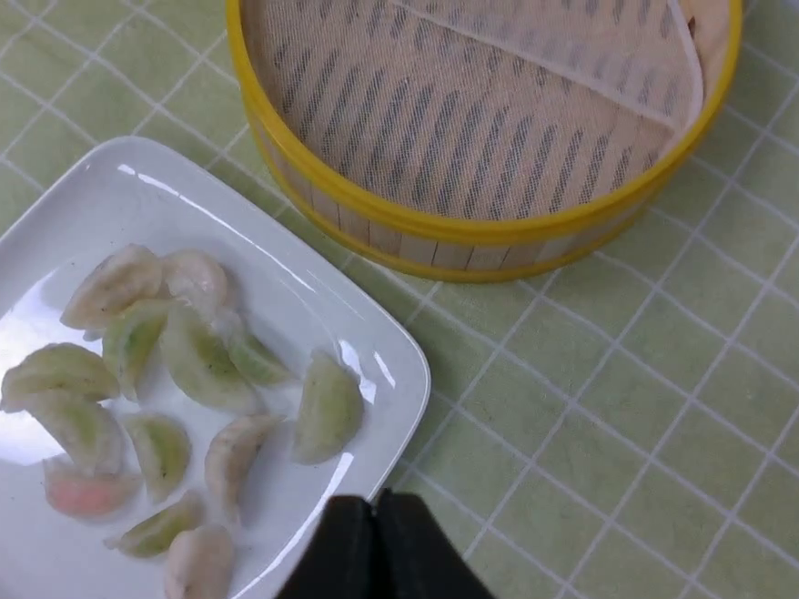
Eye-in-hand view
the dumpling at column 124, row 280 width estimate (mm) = 26
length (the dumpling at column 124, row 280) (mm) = 60
